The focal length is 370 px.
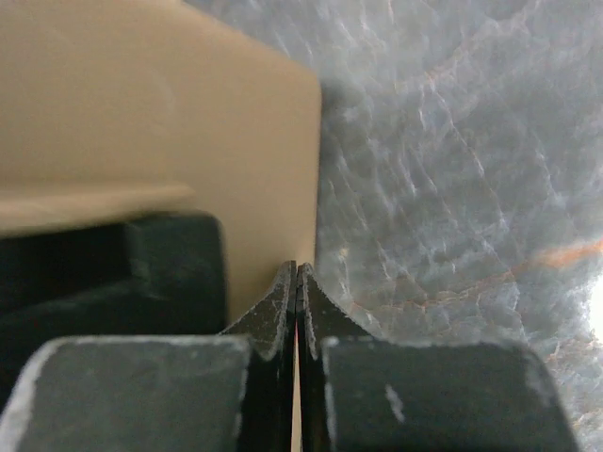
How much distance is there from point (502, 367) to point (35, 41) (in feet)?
0.292

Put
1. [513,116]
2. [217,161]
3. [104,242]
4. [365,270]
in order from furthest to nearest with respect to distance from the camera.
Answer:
[365,270]
[513,116]
[217,161]
[104,242]

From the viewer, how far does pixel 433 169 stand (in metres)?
0.151

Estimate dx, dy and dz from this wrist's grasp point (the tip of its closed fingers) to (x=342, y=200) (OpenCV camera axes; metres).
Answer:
(0.022, -0.031, 0.027)

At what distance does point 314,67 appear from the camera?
0.572 feet

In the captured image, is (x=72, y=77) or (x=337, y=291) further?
(x=337, y=291)

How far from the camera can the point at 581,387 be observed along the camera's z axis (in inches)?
5.20

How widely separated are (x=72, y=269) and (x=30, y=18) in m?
0.047

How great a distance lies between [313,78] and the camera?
0.159m

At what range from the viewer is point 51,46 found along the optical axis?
70 millimetres

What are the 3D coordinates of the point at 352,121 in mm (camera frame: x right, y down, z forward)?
(24, -48, 167)

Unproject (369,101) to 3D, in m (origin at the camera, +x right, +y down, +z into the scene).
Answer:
(0.031, -0.055, 0.162)

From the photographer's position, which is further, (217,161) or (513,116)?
(513,116)

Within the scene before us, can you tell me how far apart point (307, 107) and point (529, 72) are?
82 mm

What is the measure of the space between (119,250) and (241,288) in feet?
0.194

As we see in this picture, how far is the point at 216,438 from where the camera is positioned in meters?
0.029

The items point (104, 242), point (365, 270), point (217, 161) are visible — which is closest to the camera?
point (104, 242)

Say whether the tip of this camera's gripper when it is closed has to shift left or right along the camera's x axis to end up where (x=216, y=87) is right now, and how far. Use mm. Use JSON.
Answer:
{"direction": "left", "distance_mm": 22}

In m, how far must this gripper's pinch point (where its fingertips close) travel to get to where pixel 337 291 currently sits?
0.043

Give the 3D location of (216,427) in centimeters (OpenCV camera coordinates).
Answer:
(-0.7, 1.6, 3.0)

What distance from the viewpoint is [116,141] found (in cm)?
8.1

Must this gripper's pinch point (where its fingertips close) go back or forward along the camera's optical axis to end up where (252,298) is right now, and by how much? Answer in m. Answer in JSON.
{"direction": "back", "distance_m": 0.020}

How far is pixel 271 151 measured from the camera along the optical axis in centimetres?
13.4

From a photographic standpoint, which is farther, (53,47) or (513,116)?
(513,116)

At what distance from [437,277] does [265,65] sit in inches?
4.26

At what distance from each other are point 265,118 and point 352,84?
0.188 feet

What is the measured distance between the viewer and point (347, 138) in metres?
0.170
